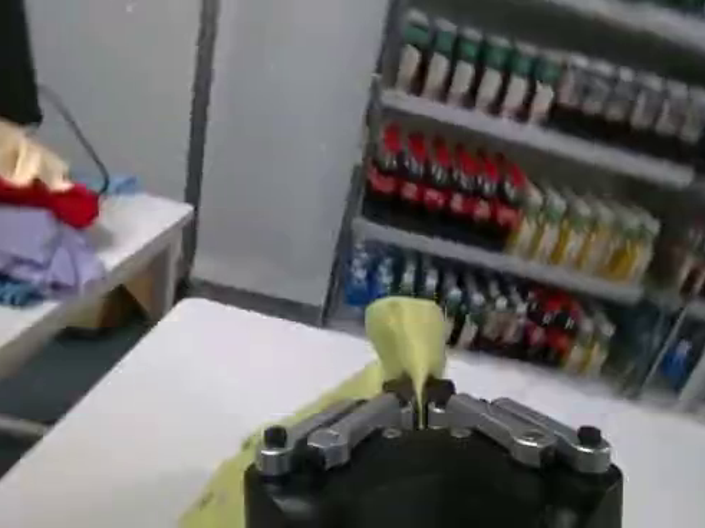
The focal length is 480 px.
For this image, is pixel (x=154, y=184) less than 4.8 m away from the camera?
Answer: yep
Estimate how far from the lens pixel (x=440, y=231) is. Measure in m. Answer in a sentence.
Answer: Pixel (x=440, y=231) sits about 1.36 m away.
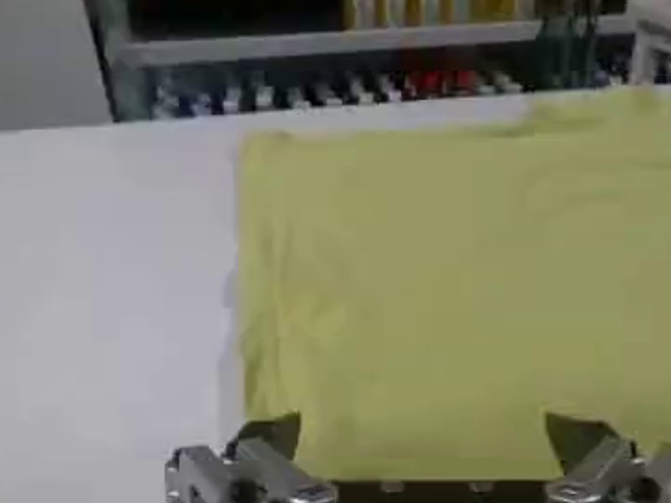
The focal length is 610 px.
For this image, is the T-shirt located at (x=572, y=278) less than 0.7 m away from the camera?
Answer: yep
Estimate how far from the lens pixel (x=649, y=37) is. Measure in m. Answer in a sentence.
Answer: Pixel (x=649, y=37) sits about 1.19 m away.
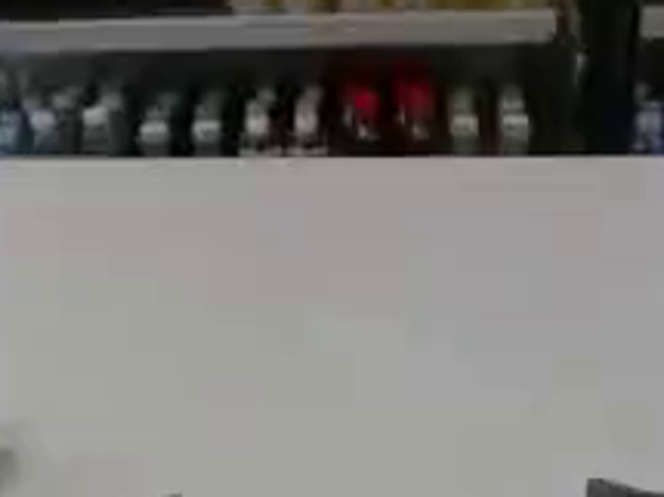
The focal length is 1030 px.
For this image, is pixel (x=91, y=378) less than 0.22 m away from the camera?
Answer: nope
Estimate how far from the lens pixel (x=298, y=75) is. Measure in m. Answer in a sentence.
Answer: Pixel (x=298, y=75) sits about 1.58 m away.
